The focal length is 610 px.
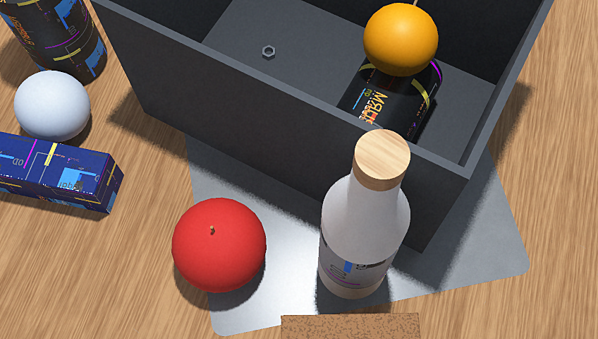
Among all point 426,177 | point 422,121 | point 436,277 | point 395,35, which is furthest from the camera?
point 422,121

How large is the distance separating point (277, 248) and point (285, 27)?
0.785 ft

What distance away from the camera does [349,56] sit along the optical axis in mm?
623

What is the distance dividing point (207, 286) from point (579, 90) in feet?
1.354

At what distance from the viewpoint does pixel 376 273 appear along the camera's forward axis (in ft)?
1.484

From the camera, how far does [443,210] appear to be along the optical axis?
0.444 m

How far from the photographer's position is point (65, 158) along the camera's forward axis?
1.735 ft

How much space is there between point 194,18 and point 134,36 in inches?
5.64

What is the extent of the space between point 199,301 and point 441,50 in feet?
1.100

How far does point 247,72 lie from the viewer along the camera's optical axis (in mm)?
420

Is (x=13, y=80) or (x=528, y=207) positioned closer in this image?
(x=528, y=207)

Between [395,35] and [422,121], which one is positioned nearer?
[395,35]

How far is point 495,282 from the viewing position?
53.1 centimetres

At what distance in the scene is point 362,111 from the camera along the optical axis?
514 mm

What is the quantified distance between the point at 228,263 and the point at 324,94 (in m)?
0.214

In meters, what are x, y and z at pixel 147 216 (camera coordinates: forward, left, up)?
(0.558, 0.140, -0.043)

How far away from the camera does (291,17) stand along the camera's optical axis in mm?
644

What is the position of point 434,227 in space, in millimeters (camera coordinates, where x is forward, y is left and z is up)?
(478, -106, -45)

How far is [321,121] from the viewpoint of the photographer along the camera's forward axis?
0.421 metres

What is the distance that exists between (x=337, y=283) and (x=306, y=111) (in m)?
0.151

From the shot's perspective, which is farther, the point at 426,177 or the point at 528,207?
the point at 528,207

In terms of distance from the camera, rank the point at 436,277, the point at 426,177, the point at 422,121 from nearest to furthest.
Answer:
the point at 426,177 → the point at 436,277 → the point at 422,121

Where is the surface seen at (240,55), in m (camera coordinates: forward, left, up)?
(0.625, 0.061, 0.117)
